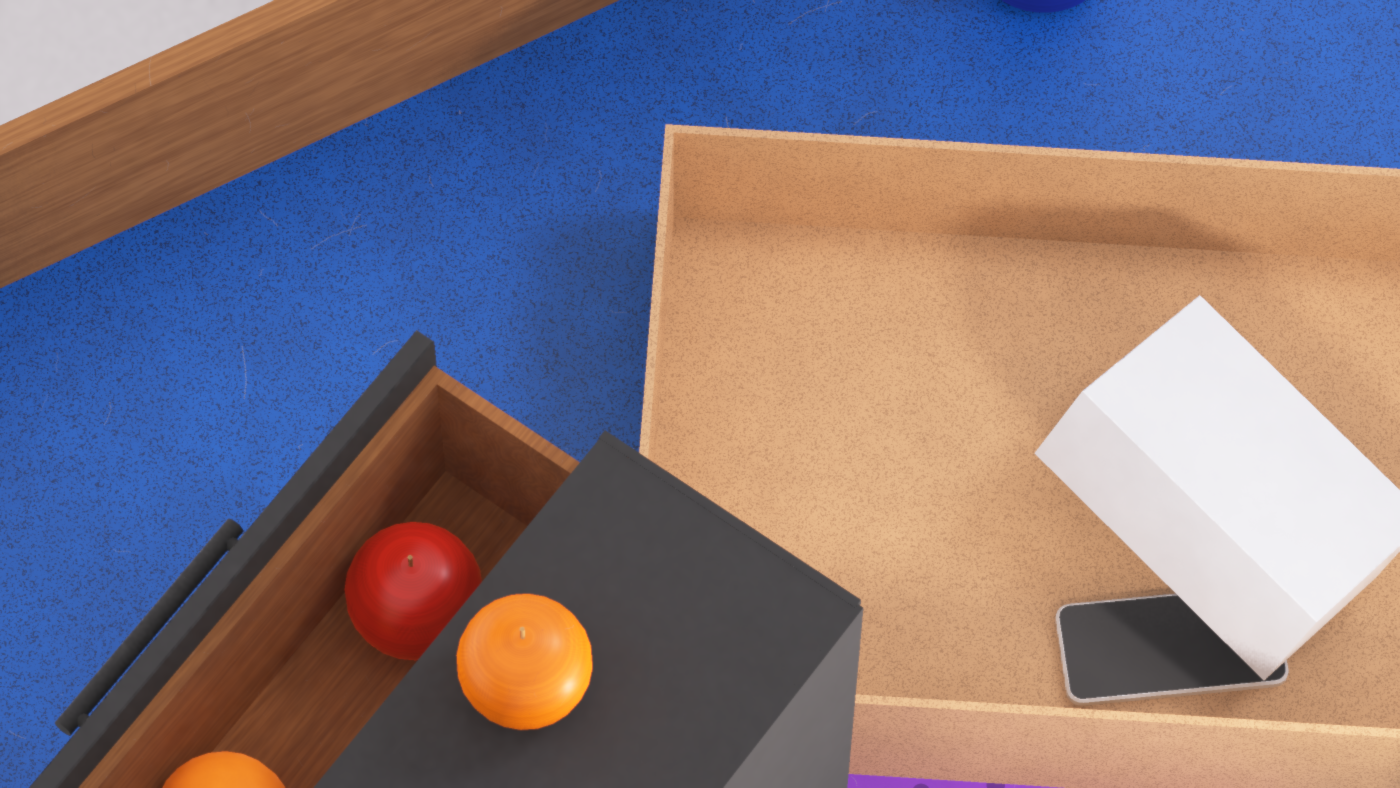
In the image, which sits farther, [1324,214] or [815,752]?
[1324,214]

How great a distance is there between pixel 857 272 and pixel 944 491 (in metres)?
0.17

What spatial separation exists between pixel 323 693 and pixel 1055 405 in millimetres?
740

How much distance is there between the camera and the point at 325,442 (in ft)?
8.30

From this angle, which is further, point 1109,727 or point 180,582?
point 1109,727

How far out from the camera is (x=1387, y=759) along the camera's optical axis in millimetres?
2992

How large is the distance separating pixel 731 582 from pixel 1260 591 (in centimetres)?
62.5

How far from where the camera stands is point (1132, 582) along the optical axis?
313.2cm

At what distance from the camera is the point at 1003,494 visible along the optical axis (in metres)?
3.16

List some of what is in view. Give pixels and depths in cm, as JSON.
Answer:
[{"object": "phone", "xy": [1147, 652], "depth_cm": 310.2}]

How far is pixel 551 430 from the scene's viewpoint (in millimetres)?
3182

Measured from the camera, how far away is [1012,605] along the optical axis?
10.252 ft

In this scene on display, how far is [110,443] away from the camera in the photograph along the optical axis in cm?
317.6

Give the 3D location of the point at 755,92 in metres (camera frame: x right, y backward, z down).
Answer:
(0.038, -3.296, -0.207)

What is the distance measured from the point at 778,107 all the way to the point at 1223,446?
435mm

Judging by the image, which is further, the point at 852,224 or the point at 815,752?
the point at 852,224

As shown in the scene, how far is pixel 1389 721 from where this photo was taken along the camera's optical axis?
10.139ft

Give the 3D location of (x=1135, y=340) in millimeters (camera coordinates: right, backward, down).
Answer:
(291, -3210, -36)
